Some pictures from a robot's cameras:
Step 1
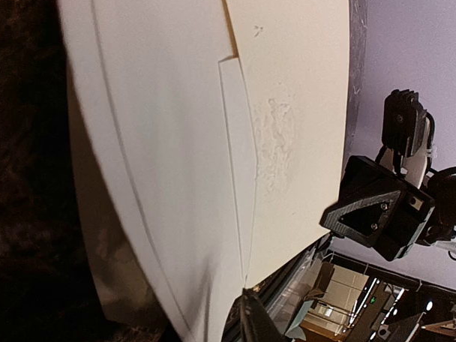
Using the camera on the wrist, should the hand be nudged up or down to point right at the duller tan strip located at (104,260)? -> Up, toward the duller tan strip located at (104,260).
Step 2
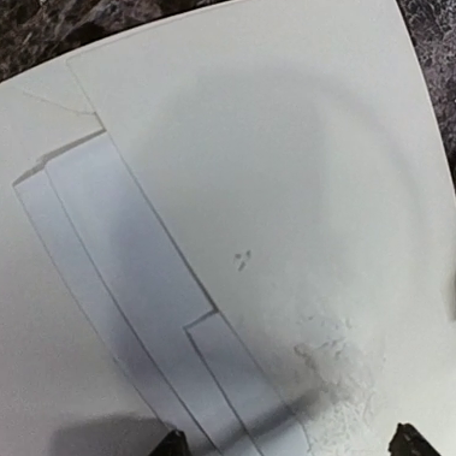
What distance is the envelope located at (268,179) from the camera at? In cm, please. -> The camera is 9.8 centimeters from the envelope located at (268,179).
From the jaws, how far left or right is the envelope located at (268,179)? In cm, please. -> Looks like 0.6 centimeters left.
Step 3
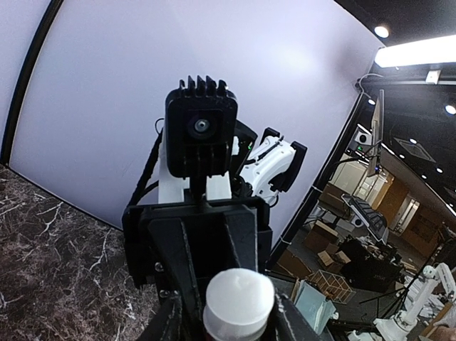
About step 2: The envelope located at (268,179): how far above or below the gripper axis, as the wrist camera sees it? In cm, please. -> 5.8 centimeters up.
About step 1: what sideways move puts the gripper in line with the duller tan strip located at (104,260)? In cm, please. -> 3.4 centimeters left, roughly.
